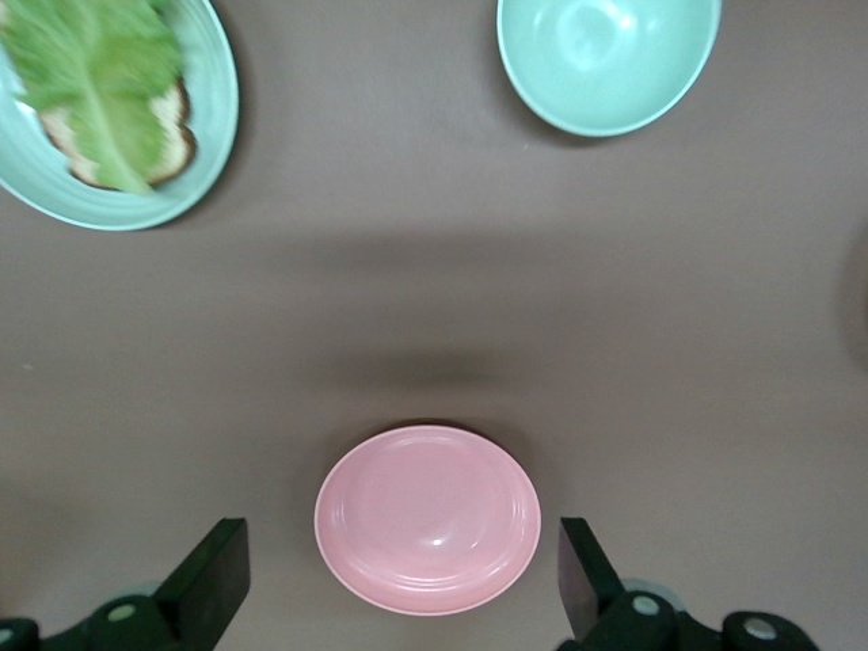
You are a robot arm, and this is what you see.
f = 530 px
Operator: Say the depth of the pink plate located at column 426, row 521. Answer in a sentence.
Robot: The depth of the pink plate located at column 426, row 521 is 19 in.
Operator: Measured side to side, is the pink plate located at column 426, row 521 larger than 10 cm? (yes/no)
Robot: yes
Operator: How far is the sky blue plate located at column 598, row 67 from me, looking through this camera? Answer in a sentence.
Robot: Seen from the camera, the sky blue plate located at column 598, row 67 lies at a depth of 14 in.
